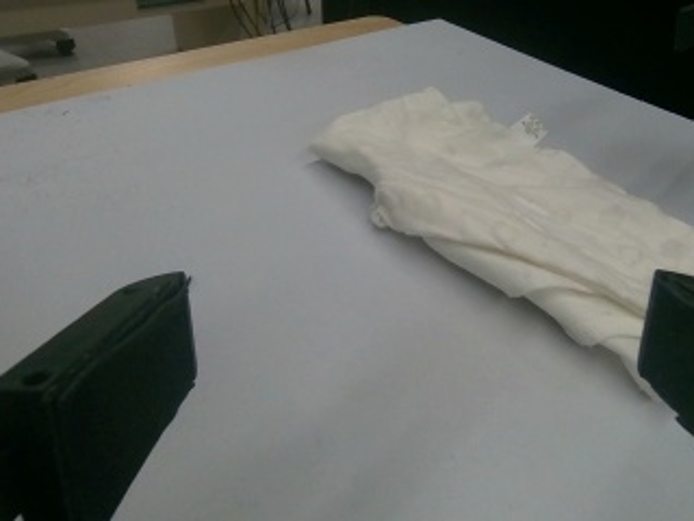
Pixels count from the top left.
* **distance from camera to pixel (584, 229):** 27cm
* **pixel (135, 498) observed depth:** 16cm
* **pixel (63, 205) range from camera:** 28cm
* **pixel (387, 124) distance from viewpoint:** 34cm
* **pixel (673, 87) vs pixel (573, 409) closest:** Pixel (573, 409)
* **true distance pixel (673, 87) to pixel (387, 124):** 64cm
